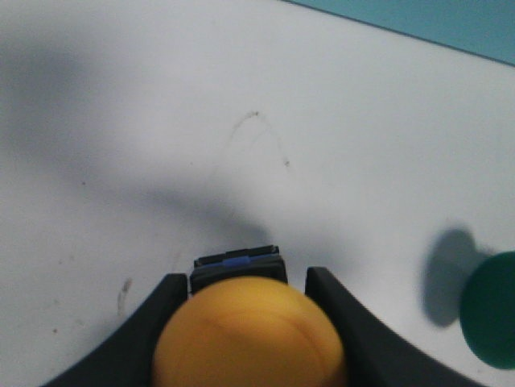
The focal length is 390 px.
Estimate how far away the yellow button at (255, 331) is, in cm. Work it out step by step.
True size ≈ 3.3 cm
Opposite edges: (162, 331), (336, 331)
Size in the image = 336 - 162 = 174 px
Depth = focal length · true size / size in the image = 390 · 3.3 / 174 = 7.4 cm
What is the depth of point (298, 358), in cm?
6.8
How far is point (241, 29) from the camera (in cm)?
16.0
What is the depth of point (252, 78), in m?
0.159
